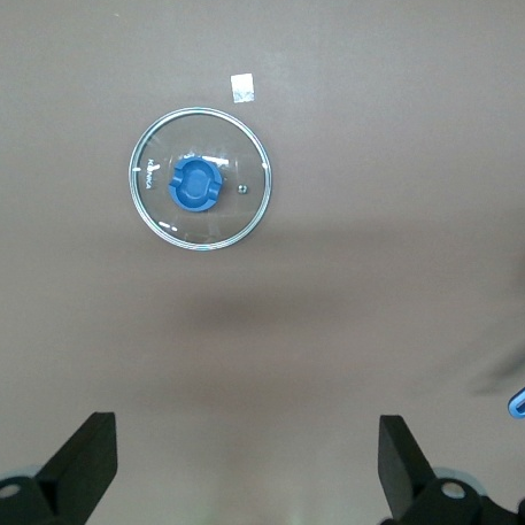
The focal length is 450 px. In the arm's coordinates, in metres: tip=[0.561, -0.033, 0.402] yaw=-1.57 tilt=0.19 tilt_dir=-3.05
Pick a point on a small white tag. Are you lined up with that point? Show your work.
Small white tag: pixel (242, 83)
Where the gripper would land: (263, 216)
Gap right in the image ≈ -0.021 m
Gap up in the image ≈ 0.157 m
Image right, in the arm's axes = (cos(yaw), sin(yaw)) = (cos(-1.57), sin(-1.57)) = (0.001, -1.000)
Image up, in the arm's axes = (-sin(yaw), cos(yaw)) = (1.000, 0.001)
Move = gap right · image right + gap up · image up = -0.021 · (0.001, -1.000) + 0.157 · (1.000, 0.001) = (0.157, 0.021) m
Target = tip + move = (0.561, -0.033) + (0.157, 0.021) = (0.718, -0.012) m
Length of the move = √(0.157² + 0.021²) = 0.158 m
Lined up (within 0.02 m)? 0.158 ≥ 0.02, so no
